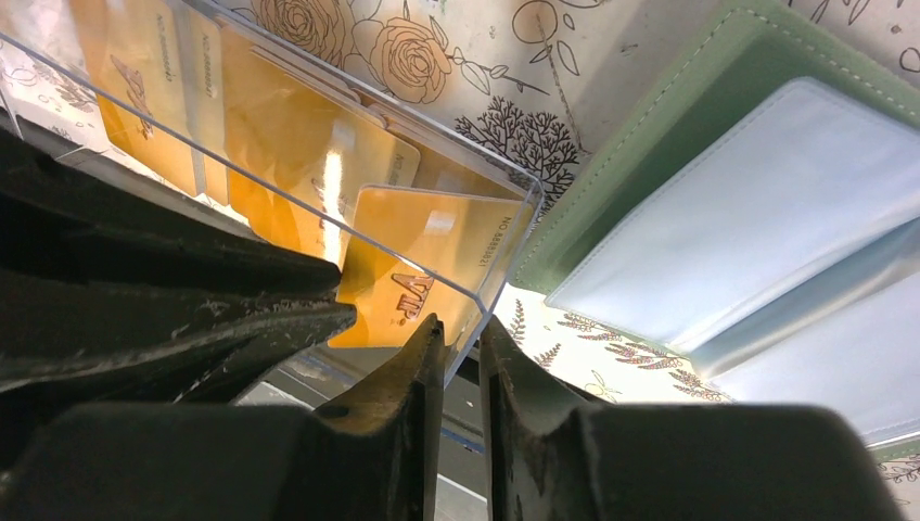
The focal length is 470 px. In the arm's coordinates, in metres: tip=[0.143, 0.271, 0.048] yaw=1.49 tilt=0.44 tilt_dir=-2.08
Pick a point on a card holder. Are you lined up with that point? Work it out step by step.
Card holder: pixel (800, 187)
Where the gripper would land: (464, 318)
Gap right in the image ≈ 0.078 m
Gap up in the image ≈ 0.051 m
Image right, in the arm's axes = (cos(yaw), sin(yaw)) = (cos(1.49), sin(1.49)) = (0.081, 0.997)
Image up, in the arm's axes = (-sin(yaw), cos(yaw)) = (-0.997, 0.081)
Move = gap right × image right + gap up × image up = 0.078 × (0.081, 0.997) + 0.051 × (-0.997, 0.081) = (-0.045, 0.082) m
Goal = tip + move = (0.143, 0.271) + (-0.045, 0.082) = (0.098, 0.353) m
Distance to move = √((-0.045)² + 0.082²) = 0.094 m
Lined up (within 0.02 m)? 0.094 ≥ 0.02, so no
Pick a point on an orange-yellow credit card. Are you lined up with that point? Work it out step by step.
Orange-yellow credit card: pixel (448, 230)
Where the gripper would land: (464, 318)
Gap right in the image ≈ -0.010 m
Gap up in the image ≈ 0.023 m
Image right, in the arm's axes = (cos(yaw), sin(yaw)) = (cos(1.49), sin(1.49)) = (0.081, 0.997)
Image up, in the arm's axes = (-sin(yaw), cos(yaw)) = (-0.997, 0.081)
Move = gap right × image right + gap up × image up = -0.010 × (0.081, 0.997) + 0.023 × (-0.997, 0.081) = (-0.024, -0.008) m
Goal = tip + move = (0.143, 0.271) + (-0.024, -0.008) = (0.119, 0.263) m
Distance to move = √((-0.024)² + (-0.008)²) = 0.025 m
Lined up (within 0.02 m)? 0.025 ≥ 0.02, so no
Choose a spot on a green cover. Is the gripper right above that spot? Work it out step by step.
Green cover: pixel (758, 48)
Where the gripper would land: (464, 318)
Gap right in the image ≈ 0.060 m
Gap up in the image ≈ 0.078 m
Image right, in the arm's axes = (cos(yaw), sin(yaw)) = (cos(1.49), sin(1.49)) = (0.081, 0.997)
Image up, in the arm's axes = (-sin(yaw), cos(yaw)) = (-0.997, 0.081)
Move = gap right × image right + gap up × image up = 0.060 × (0.081, 0.997) + 0.078 × (-0.997, 0.081) = (-0.073, 0.066) m
Goal = tip + move = (0.143, 0.271) + (-0.073, 0.066) = (0.070, 0.337) m
Distance to move = √((-0.073)² + 0.066²) = 0.098 m
Lined up (within 0.02 m)? 0.098 ≥ 0.02, so no
